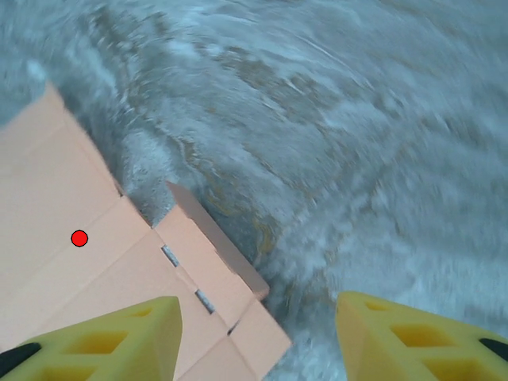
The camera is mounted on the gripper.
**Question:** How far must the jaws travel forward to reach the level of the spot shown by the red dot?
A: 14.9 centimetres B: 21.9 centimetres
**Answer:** A

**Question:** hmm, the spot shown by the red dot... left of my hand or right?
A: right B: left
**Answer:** B

